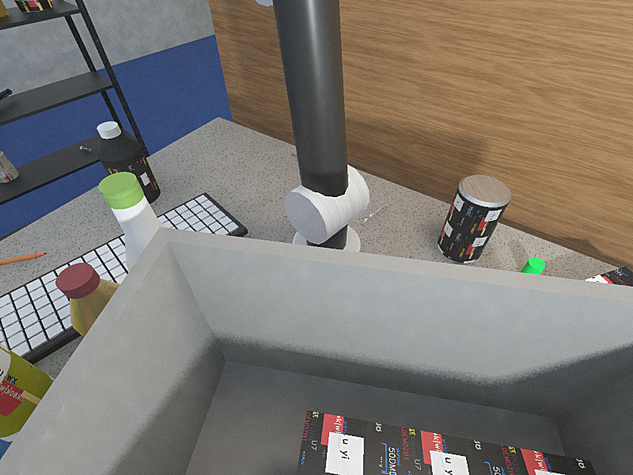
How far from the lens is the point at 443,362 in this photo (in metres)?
0.319

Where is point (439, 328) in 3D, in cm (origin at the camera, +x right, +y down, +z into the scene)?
(10.0, 7.4, 27.7)

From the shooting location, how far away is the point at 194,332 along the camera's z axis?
1.044 feet

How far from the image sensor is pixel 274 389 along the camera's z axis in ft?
1.282

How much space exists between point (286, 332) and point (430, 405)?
0.187 meters

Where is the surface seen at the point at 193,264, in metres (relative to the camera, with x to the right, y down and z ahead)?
(-0.099, 0.022, 0.273)

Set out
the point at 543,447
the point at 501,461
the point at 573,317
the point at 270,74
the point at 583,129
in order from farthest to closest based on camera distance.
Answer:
the point at 270,74 > the point at 583,129 > the point at 543,447 > the point at 501,461 > the point at 573,317

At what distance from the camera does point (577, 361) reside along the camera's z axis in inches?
10.92

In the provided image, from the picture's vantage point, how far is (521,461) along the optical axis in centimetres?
26.5

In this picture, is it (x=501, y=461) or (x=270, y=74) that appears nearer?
(x=501, y=461)

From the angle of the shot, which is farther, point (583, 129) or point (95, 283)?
point (583, 129)

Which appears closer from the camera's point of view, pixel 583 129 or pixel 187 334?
pixel 187 334

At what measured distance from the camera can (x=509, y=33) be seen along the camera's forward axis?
45.4 centimetres

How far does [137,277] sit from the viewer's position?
0.233 metres

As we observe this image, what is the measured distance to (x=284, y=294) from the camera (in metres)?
0.281

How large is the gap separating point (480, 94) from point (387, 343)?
1.382 ft

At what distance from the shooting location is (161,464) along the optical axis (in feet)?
0.940

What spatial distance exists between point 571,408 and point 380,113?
51.9 centimetres

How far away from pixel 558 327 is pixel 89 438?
31.8cm

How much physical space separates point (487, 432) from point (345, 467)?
19.4cm

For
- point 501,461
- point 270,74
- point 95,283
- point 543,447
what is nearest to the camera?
point 501,461

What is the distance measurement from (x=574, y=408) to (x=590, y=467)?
0.277 ft

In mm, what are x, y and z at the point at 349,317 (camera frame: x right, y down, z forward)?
(28, 69, 290)
